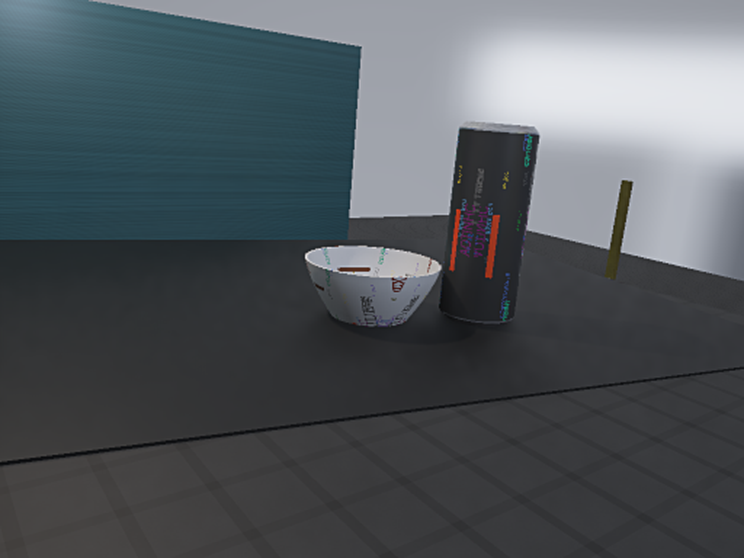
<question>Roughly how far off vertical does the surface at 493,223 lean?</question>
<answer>about 0 deg</answer>
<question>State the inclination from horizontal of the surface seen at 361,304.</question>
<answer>about 61 deg</answer>
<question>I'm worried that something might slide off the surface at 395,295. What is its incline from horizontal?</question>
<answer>about 65 deg</answer>
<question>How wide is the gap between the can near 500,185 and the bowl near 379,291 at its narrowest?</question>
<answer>about 5 mm</answer>
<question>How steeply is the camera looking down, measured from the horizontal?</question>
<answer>about 14 deg</answer>
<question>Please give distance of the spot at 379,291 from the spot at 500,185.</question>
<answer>about 103 mm</answer>
